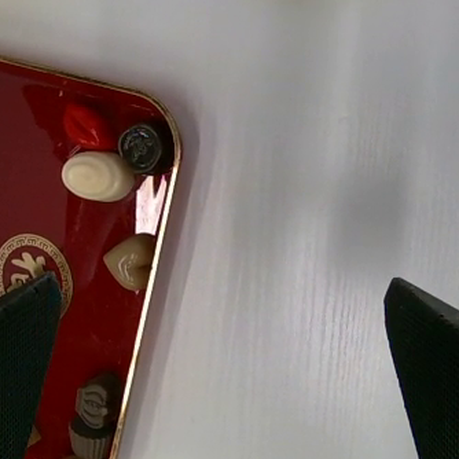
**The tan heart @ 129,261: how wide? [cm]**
Maybe 2.4 cm.

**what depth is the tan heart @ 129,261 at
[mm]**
I'd say 277 mm.

